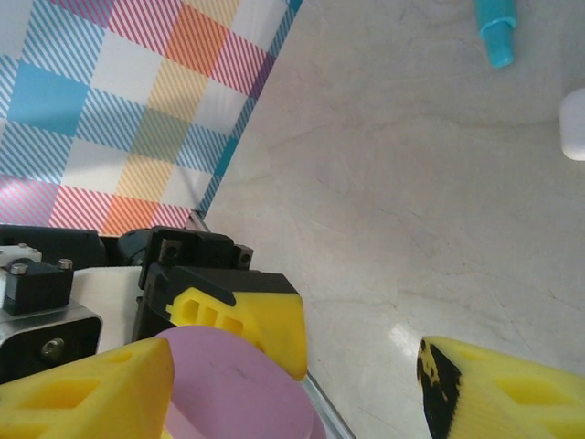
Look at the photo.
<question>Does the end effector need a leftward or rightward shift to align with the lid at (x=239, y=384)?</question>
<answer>Left, as far as I can tell.</answer>
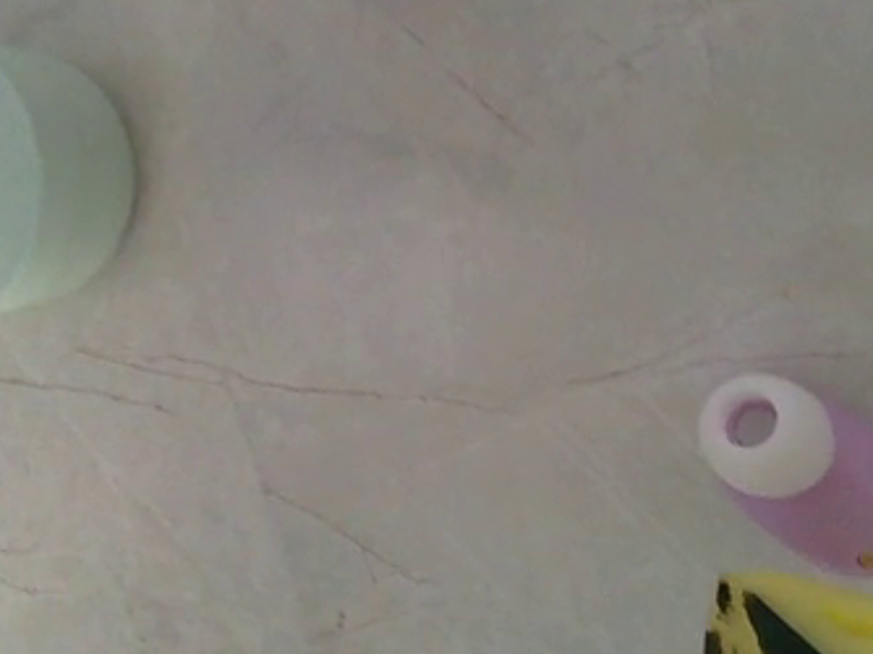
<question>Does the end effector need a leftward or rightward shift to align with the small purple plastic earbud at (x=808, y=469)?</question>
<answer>Right, as far as I can tell.</answer>
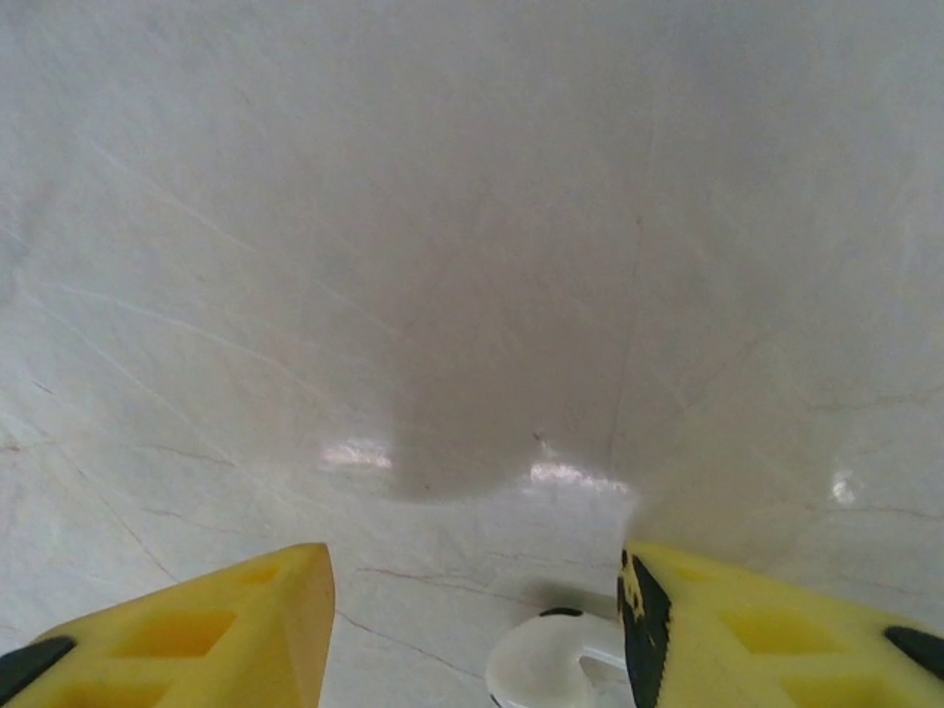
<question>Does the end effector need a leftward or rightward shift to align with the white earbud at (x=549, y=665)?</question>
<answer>Right, as far as I can tell.</answer>
